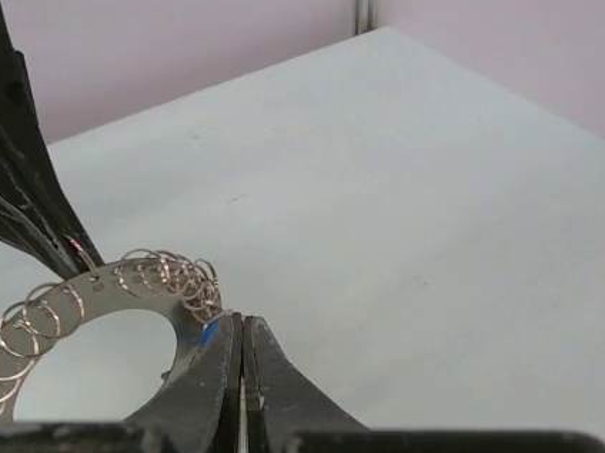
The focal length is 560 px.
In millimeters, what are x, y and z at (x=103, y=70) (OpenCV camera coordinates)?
(-270, -212, 748)

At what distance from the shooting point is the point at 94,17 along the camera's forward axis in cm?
70.7

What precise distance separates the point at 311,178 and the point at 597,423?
0.36 meters

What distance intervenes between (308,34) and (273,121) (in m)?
0.24

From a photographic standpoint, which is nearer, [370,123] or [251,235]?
[251,235]

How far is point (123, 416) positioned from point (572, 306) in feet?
1.27

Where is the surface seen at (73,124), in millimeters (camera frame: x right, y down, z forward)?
(-321, -144, 765)

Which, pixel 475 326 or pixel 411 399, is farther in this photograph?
pixel 475 326

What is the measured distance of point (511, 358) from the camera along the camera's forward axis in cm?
45.6

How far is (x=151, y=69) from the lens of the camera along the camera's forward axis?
2.578ft

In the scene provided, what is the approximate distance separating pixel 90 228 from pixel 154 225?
72 mm

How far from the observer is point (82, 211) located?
61.4 cm

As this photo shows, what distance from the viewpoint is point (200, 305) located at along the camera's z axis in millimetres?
260

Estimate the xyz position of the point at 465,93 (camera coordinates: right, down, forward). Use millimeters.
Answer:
(208, -171, 753)

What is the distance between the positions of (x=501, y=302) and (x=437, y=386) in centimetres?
10.8

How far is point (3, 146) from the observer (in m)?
0.20

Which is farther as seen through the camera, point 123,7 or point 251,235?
point 123,7

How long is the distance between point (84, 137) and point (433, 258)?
1.566 feet

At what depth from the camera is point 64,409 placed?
0.43 meters

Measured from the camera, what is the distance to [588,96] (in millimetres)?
644

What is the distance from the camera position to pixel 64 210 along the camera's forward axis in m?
0.22

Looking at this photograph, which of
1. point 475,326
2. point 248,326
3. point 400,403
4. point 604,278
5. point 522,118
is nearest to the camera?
point 248,326

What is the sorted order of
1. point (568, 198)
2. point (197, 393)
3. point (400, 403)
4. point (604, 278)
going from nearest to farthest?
point (197, 393) → point (400, 403) → point (604, 278) → point (568, 198)
